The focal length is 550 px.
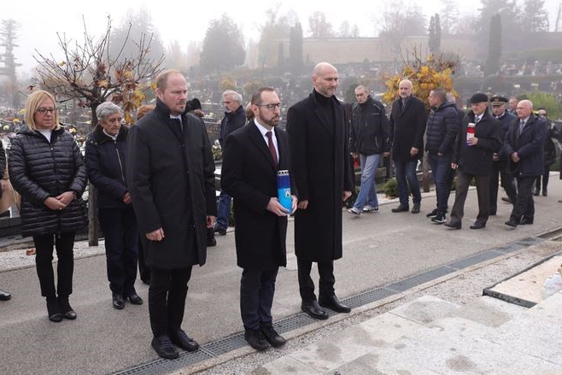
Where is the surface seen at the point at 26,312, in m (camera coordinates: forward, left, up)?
(4.56, 2.10, -1.03)

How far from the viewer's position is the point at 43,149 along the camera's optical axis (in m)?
4.30

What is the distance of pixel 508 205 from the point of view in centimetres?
959

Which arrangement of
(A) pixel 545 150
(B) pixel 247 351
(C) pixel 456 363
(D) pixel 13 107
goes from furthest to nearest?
(D) pixel 13 107 > (A) pixel 545 150 > (B) pixel 247 351 > (C) pixel 456 363

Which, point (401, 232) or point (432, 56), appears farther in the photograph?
point (432, 56)

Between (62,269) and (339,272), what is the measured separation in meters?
2.77

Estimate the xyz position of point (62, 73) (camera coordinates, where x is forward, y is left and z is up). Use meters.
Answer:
(7.14, 2.82, 1.48)

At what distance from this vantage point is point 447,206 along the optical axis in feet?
28.9

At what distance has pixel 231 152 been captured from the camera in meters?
3.91

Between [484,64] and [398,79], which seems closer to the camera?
[398,79]

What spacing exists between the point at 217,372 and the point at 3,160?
2.78 metres

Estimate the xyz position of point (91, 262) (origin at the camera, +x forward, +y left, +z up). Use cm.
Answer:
(591, 202, -80)

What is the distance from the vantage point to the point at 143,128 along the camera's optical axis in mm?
3627

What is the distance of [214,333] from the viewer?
13.9 feet

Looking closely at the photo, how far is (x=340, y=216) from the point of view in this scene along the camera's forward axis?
456cm

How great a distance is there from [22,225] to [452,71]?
1011cm

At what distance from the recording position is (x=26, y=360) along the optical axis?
12.3 ft

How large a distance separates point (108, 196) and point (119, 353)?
139 centimetres

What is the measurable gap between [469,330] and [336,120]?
6.15 feet

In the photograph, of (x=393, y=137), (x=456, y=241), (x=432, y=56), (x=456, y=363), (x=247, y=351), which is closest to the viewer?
(x=456, y=363)

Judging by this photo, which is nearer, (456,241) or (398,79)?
(456,241)

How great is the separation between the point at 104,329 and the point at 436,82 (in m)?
9.49

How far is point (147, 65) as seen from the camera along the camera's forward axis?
27.1ft
